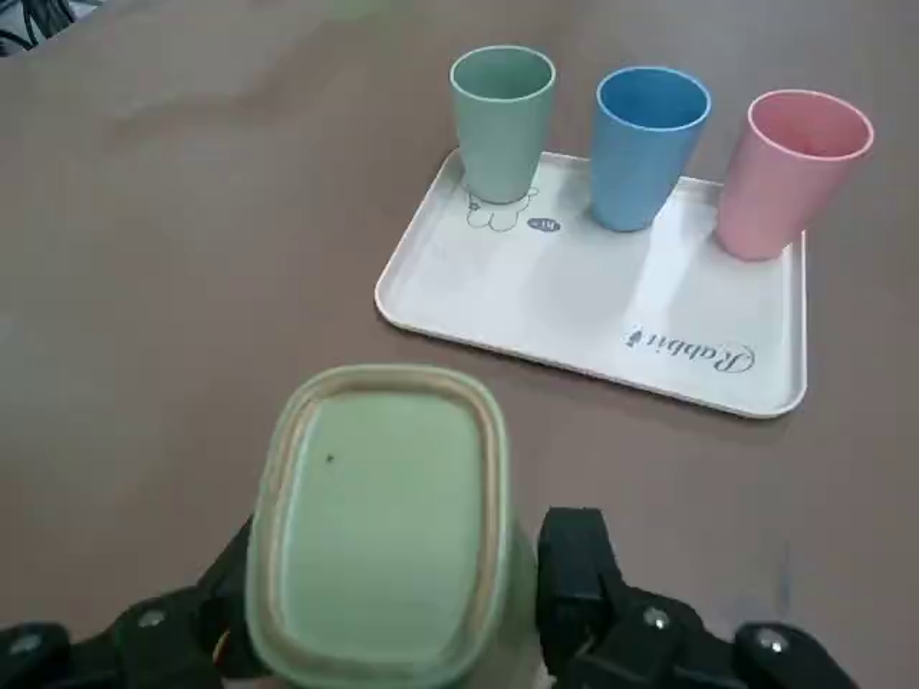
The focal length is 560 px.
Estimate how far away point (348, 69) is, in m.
0.62
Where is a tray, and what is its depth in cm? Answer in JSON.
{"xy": [575, 294], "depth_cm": 42.3}
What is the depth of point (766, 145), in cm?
35.5
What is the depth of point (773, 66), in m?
0.59
